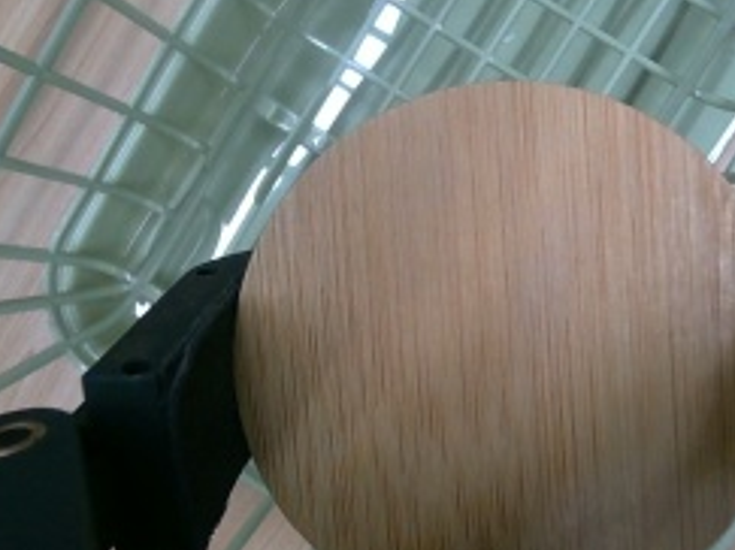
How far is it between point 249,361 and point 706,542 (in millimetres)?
55

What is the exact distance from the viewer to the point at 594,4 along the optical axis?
0.255 meters

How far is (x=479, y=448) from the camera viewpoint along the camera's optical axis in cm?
7.1

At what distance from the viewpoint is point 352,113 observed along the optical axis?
0.275 meters

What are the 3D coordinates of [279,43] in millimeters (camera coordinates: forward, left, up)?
(277, 36, 97)

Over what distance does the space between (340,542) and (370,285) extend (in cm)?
2.9

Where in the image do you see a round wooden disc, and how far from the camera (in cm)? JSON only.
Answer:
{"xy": [512, 349], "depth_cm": 7.0}

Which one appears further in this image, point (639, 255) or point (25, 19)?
point (25, 19)

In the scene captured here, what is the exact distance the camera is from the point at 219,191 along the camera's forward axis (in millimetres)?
281

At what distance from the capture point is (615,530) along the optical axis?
0.230 ft

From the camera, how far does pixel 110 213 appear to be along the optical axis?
26.7cm

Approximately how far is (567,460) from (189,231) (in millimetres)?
237

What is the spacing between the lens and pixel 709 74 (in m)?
0.257

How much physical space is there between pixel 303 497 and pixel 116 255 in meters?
0.227

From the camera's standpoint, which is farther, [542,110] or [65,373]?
[65,373]

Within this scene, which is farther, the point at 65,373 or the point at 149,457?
the point at 65,373

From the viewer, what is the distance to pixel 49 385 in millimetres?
321

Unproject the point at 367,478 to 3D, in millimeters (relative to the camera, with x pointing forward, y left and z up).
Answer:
(73, 0, -23)
